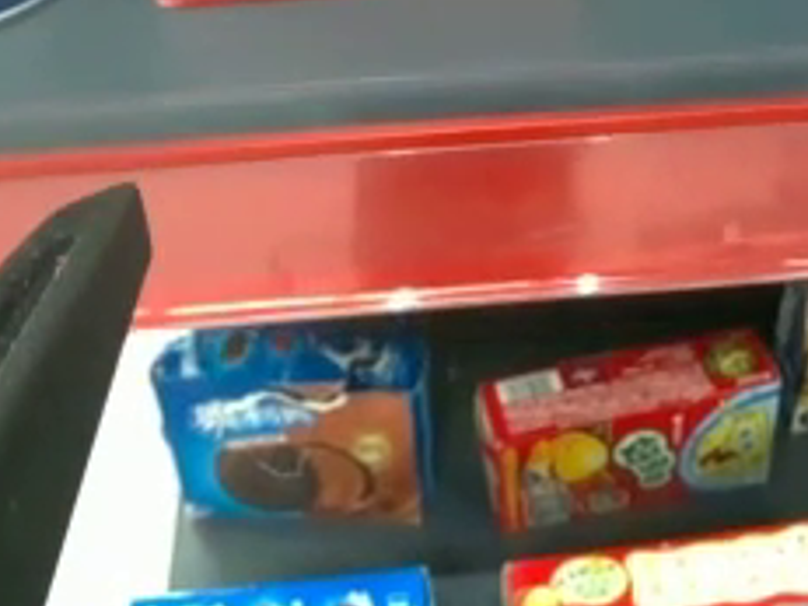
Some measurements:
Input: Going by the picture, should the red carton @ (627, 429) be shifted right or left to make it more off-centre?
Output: Right
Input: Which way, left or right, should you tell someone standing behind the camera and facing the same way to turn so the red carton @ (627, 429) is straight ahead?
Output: Right
